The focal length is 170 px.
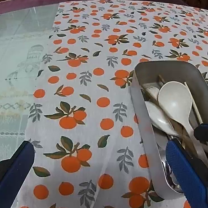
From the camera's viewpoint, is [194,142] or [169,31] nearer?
[194,142]

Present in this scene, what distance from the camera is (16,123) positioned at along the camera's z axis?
26.6 centimetres

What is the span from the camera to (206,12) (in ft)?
1.932

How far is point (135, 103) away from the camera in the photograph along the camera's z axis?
0.896 ft

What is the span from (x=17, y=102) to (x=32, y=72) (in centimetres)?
8.1

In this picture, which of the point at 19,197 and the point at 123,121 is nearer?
the point at 19,197

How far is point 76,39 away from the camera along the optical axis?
405 millimetres

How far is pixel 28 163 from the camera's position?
10.4 centimetres

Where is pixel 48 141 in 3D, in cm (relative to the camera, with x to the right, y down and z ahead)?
(-8.3, 5.7, 24.5)

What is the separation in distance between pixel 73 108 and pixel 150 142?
13.7 cm

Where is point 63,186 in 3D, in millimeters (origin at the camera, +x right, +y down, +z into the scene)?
(-53, 110, 207)

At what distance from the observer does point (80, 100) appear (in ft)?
0.958

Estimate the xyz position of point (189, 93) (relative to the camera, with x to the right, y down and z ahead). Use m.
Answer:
(0.138, -0.016, 0.251)

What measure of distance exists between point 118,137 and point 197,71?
0.180 m

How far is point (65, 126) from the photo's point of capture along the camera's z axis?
0.262 m

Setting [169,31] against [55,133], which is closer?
[55,133]

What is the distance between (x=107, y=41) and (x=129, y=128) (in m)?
0.237

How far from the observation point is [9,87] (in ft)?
1.033

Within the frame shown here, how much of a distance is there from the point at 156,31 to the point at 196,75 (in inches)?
8.98

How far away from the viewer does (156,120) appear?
23.9 cm

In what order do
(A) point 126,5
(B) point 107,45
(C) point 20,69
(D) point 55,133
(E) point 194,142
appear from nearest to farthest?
(E) point 194,142
(D) point 55,133
(C) point 20,69
(B) point 107,45
(A) point 126,5

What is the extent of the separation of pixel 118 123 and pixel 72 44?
0.235 m

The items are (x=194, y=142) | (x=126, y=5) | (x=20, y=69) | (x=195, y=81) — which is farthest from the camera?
(x=126, y=5)
